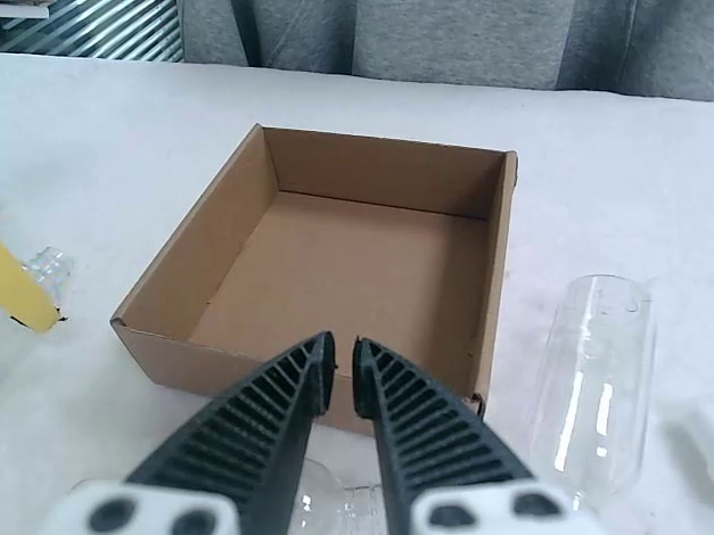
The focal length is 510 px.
(1) Quick sanity check: pixel (535, 392) more than 14 cm out from the camera?
Options: No | Yes
Solution: Yes
(2) Which is the far one, pixel (613, 217) or pixel (699, 64)?
Options: pixel (699, 64) | pixel (613, 217)
Solution: pixel (699, 64)
(3) Is distance camera to pixel (208, 76) smaller than 60 cm?
Options: Yes | No
Solution: Yes
(4) How far away does pixel (461, 364) sit from the point where this was shot?
Options: 24.4 cm | 4.9 cm | 14.3 cm | 8.4 cm
Solution: 24.4 cm
(5) Pixel (616, 210) closer than 14 cm to the lens?
Options: No | Yes
Solution: No
